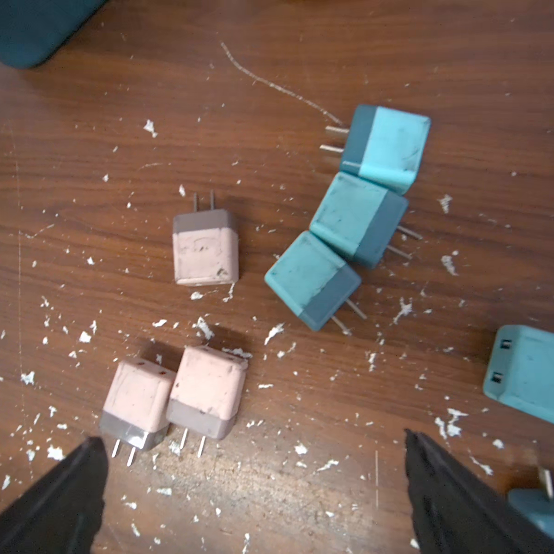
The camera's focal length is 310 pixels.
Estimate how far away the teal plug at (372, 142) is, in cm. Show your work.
Actual span ≈ 6.2 cm
Opposite edges: (327, 129), (421, 158)
Span in pixels = √((421 - 327)² + (158 - 129)²) = 98 px
Depth = focal length × actual span / span in pixels = 310 × 6.2 / 98 = 19.6 cm
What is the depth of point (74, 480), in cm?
8.3
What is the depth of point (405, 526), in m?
0.186
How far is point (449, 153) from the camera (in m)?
0.205
